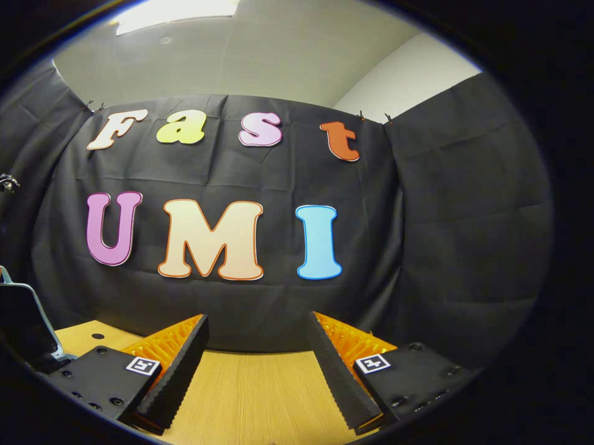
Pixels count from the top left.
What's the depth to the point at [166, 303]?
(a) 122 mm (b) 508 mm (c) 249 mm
b
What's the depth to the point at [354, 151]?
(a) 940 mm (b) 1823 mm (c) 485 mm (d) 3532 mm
a
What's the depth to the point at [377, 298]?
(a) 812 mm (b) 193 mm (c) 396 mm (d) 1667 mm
a
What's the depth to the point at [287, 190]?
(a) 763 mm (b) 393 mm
a
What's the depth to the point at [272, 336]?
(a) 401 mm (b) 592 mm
b
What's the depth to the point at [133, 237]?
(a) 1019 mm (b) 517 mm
b
